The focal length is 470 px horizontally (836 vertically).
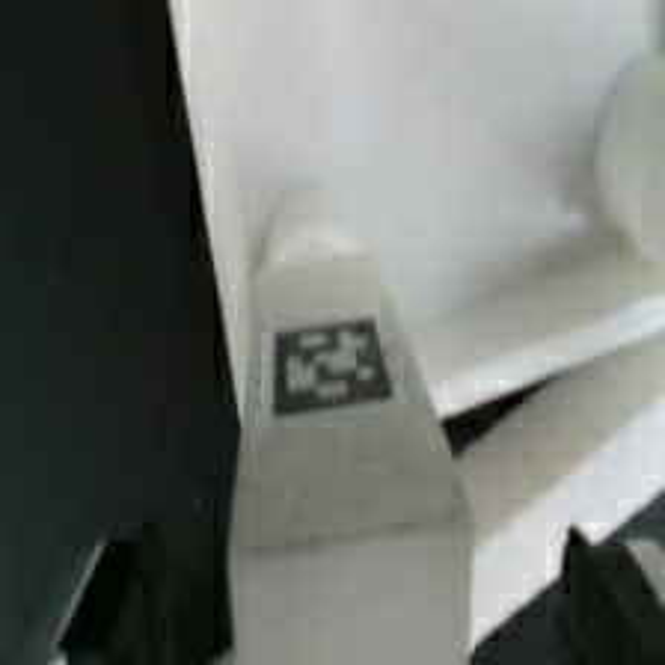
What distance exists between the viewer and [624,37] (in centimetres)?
15.3

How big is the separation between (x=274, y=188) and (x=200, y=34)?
3.8 centimetres

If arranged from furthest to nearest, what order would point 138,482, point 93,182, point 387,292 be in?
point 138,482 → point 93,182 → point 387,292

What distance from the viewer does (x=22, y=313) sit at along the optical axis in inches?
5.85

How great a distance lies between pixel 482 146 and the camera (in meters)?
0.155

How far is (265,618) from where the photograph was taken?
6.1cm

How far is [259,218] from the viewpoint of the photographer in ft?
0.494

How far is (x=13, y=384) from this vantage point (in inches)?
6.00

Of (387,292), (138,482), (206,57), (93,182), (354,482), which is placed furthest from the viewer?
(138,482)

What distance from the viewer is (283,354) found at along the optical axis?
0.293 ft

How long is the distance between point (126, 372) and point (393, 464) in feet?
0.385

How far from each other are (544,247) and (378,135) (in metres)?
0.064

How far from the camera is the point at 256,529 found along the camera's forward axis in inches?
2.44

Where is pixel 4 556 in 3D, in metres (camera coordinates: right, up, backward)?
(-0.116, -0.045, -0.163)

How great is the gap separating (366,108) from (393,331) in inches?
2.69

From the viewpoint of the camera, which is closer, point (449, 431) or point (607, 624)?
point (607, 624)

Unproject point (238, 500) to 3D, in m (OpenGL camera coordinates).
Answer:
(-0.014, -0.014, -0.066)

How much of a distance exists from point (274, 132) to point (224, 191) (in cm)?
2.7

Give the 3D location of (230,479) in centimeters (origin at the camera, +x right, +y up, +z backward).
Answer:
(-3.8, -3.1, -16.8)

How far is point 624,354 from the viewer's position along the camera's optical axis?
16.3cm

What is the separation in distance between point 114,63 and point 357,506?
4.56 inches

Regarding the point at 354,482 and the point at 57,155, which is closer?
the point at 354,482
